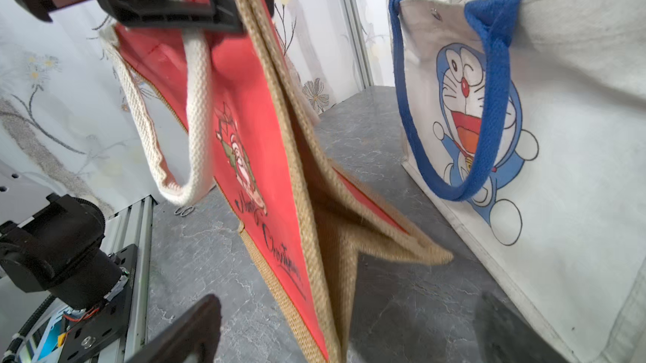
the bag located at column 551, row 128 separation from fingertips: 164 millimeters
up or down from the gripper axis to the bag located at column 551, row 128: up
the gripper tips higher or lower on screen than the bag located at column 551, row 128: lower
